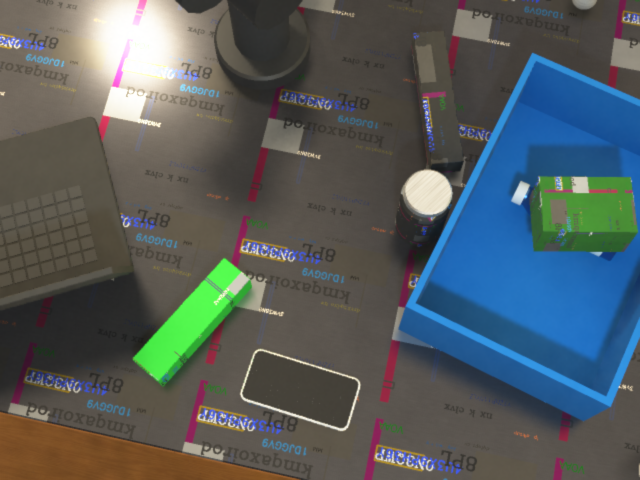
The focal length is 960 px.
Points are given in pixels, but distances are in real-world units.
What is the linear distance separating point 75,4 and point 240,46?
27.5cm

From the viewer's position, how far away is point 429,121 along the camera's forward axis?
1.306 meters

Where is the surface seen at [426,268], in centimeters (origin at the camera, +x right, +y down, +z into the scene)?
(12.8, 3.4, 115.2)

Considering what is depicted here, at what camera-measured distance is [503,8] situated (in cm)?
140.2

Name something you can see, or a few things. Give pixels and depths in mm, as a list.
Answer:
- phone [300,389]: 1219 mm
- box [582,214]: 1158 mm

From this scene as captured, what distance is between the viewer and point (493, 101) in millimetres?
1354

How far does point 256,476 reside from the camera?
1984 mm

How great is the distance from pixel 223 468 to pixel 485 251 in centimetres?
94.2

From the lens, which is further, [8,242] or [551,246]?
[8,242]

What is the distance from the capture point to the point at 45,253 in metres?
1.272

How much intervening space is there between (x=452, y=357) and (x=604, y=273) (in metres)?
0.234

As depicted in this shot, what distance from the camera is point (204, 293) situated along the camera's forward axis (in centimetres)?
122.6

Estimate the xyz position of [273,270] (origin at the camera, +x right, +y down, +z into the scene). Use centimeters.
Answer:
(-6.2, 4.1, 127.7)

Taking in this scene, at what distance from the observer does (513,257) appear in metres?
1.278

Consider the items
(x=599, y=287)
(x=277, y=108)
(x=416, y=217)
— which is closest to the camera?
(x=416, y=217)

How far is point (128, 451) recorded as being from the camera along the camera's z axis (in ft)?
6.565

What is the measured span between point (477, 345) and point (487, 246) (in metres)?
0.190

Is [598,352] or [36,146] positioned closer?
[598,352]
